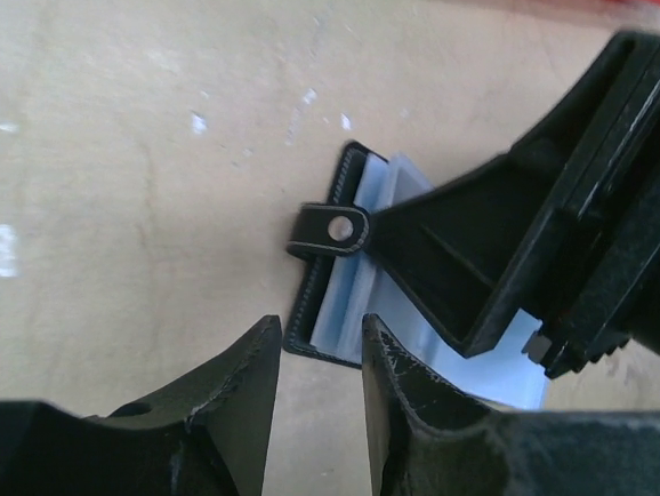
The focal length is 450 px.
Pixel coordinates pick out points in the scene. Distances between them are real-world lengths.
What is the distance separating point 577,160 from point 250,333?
10.0 centimetres

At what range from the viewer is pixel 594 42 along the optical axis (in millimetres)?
325

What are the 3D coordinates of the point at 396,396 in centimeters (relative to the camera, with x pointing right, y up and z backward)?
(1.2, -2.7, -8.0)

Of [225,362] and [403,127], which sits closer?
[225,362]

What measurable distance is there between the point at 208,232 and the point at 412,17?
16.1 centimetres

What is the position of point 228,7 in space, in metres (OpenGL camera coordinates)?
(-0.043, 0.102, -0.189)

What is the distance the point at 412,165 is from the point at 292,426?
0.14m

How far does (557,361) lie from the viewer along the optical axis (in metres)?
0.13

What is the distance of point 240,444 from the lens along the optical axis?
8.8 centimetres

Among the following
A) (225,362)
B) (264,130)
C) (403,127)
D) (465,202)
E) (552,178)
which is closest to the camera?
(225,362)

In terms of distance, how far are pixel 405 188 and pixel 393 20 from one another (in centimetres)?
9.2

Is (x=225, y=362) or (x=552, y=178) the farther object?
(x=552, y=178)

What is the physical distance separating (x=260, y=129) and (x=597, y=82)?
13.0 cm

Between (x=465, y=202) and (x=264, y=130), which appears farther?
(x=264, y=130)

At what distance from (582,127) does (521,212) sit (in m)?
0.03

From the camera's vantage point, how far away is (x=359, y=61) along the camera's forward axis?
8.72 inches

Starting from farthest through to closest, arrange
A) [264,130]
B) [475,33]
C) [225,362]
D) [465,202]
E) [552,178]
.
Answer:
1. [475,33]
2. [264,130]
3. [465,202]
4. [552,178]
5. [225,362]

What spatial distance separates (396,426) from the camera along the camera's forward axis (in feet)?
0.22

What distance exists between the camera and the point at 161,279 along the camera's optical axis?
17.6 cm

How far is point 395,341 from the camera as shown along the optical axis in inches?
4.57

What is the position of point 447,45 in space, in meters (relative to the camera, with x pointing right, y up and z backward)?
(0.067, 0.116, -0.251)

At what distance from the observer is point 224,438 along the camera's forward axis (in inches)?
2.97

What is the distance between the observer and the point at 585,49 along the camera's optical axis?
1.046 ft
